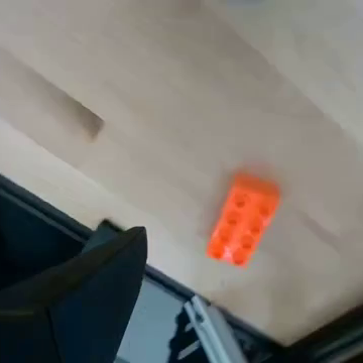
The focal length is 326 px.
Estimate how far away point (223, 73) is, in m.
0.183
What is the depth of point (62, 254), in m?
0.272
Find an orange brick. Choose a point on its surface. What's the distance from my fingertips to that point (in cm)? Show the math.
Where the fingertips would meet: pixel (260, 237), depth ~ 10.9 cm
Orange brick: pixel (244, 219), depth ~ 21.5 cm
Ahead = object depth - fingertip depth = 21.5 - 10.9 = 10.6 cm
Right of the fingertips ~ 0.0 cm
Down from the fingertips ~ 0.6 cm
Total distance = sqrt(ahead**2 + right**2 + down**2) = sqrt(10.6**2 + 0.0**2 + 0.6**2) = 10.6 cm
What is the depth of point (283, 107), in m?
0.189
